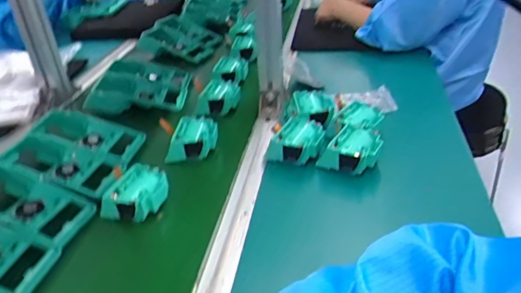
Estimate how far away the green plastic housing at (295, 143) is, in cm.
67.1
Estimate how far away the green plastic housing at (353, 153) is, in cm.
64.3
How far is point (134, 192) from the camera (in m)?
0.574
